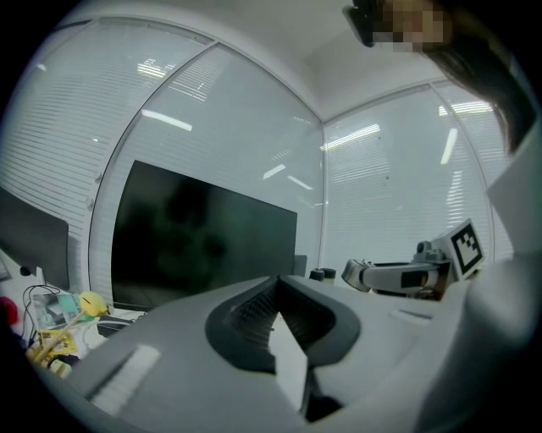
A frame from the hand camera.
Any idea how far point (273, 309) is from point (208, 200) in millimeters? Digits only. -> 314
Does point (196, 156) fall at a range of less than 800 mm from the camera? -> Yes
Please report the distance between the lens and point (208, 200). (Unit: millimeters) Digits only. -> 326
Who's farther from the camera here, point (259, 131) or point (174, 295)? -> point (259, 131)
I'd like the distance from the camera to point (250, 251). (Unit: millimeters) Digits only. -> 400
